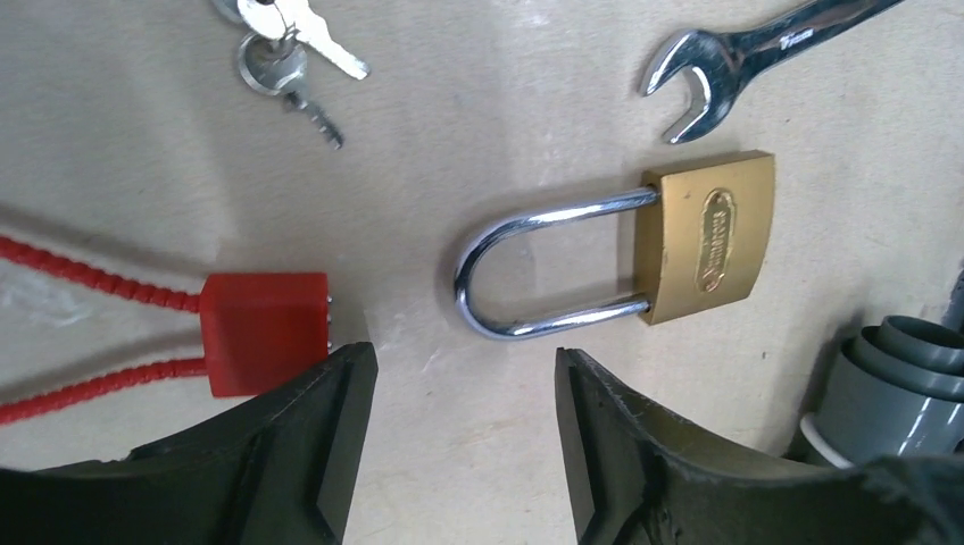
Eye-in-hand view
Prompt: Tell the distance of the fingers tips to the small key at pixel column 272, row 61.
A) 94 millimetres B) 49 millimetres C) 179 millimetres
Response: A

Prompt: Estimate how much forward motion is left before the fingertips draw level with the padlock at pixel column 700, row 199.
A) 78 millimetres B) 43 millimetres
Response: B

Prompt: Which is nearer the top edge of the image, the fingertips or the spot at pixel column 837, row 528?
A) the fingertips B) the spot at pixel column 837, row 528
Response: A

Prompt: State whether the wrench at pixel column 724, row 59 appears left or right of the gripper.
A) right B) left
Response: A

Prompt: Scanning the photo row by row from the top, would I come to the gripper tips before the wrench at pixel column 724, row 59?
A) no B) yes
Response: A

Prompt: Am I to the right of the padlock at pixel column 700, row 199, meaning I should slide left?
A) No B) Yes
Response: A

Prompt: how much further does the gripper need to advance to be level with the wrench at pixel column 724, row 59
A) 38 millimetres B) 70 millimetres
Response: B

